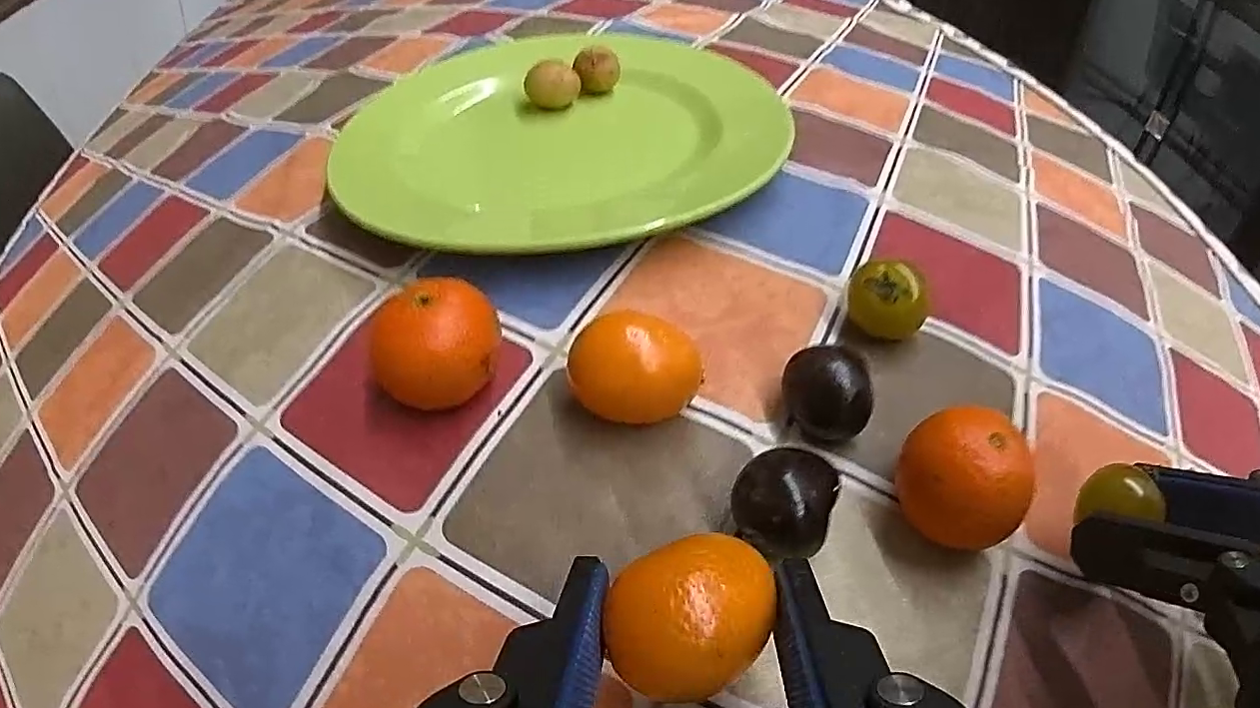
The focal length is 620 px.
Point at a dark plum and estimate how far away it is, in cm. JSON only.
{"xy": [784, 500], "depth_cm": 14.5}
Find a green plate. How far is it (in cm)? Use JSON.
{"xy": [518, 181], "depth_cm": 24.3}
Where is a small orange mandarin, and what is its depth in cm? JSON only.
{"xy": [689, 615], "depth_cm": 10.0}
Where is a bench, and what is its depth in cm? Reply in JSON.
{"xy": [228, 540], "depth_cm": 14.4}
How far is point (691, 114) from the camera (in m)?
0.28
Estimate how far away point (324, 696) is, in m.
0.12
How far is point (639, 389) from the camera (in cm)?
16.3
